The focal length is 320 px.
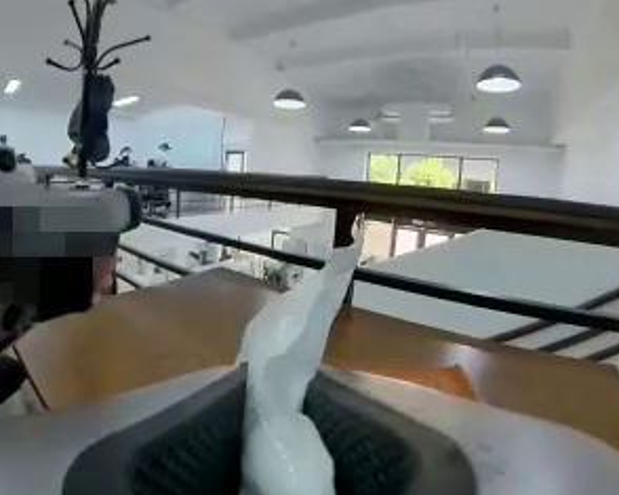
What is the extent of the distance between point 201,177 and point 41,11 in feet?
18.766

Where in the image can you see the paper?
[283, 430]

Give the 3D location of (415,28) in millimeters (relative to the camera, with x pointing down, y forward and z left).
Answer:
(-3724, 4716, -1946)

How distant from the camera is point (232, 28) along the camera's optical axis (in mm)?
5172

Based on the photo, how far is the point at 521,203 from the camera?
1.899 ft

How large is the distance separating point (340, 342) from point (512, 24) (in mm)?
6067

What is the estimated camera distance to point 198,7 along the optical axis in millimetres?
4343

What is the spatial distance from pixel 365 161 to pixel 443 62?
3146mm

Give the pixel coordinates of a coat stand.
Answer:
(97, 62)

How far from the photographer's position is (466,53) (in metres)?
5.239

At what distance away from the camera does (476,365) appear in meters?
0.523

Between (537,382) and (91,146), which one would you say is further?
(91,146)

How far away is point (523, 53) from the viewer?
473.6 centimetres

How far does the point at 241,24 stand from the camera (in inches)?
197.47

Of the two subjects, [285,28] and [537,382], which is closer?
[537,382]

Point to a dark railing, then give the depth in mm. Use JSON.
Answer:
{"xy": [544, 220], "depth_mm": 555}

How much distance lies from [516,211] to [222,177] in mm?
807

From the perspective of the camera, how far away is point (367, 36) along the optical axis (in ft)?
17.028

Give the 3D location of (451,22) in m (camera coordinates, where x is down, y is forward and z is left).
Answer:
(-3.616, 4.353, -2.452)
